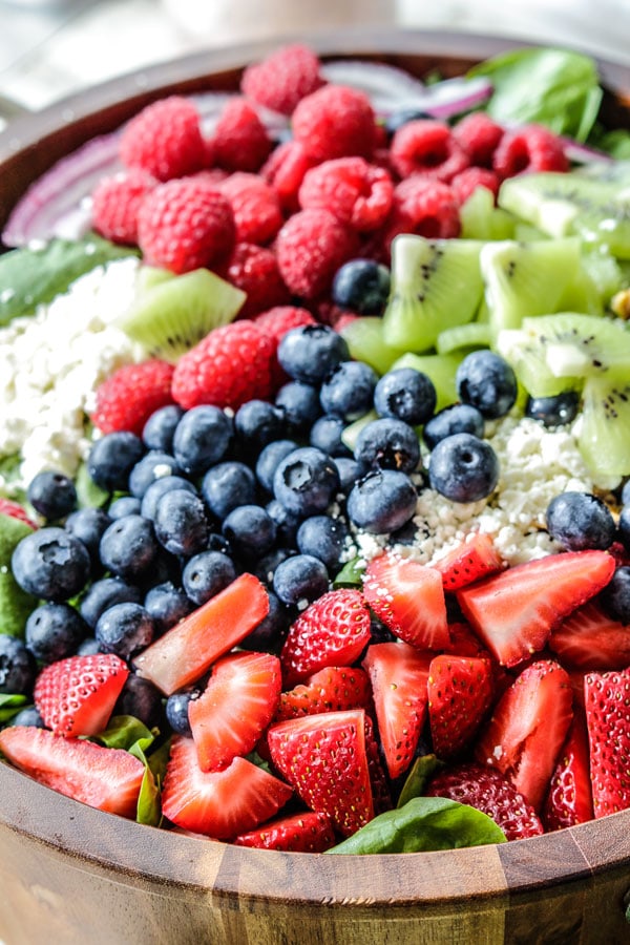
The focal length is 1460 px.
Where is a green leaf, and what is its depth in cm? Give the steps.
Position in the image: (424, 828)
Endpoints: (328, 852), (494, 822)
Size in pixels = sqrt((494 - 328)^2 + (852 - 822)^2) = 169 px
Real size ≈ 2.9 cm
Depth = focal length * real size / size in pixels = 1460 * 2.9 / 169 = 25.1 cm
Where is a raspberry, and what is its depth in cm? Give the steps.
Position in the image: (226, 368)
Endpoints: (172, 394), (274, 344)
Size in pixels = sqrt((274 - 172)^2 + (394 - 344)^2) = 114 px
Real size ≈ 2.5 cm
Depth = focal length * real size / size in pixels = 1460 * 2.5 / 114 = 32.0 cm
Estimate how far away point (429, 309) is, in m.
0.328
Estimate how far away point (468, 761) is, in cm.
27.6
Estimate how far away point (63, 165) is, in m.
0.378
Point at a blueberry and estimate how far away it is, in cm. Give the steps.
Position in the image: (50, 564)
Endpoints: (14, 552), (88, 575)
Size in pixels = sqrt((88 - 14)^2 + (575 - 552)^2) = 77 px
Real size ≈ 1.6 cm
Depth = focal length * real size / size in pixels = 1460 * 1.6 / 77 = 30.3 cm
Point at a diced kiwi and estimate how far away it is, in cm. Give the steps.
Position in the image: (181, 312)
Endpoints: (128, 335), (239, 289)
Size in pixels = sqrt((239 - 128)^2 + (335 - 289)^2) = 120 px
Real size ≈ 2.7 cm
Depth = focal length * real size / size in pixels = 1460 * 2.7 / 120 = 32.9 cm
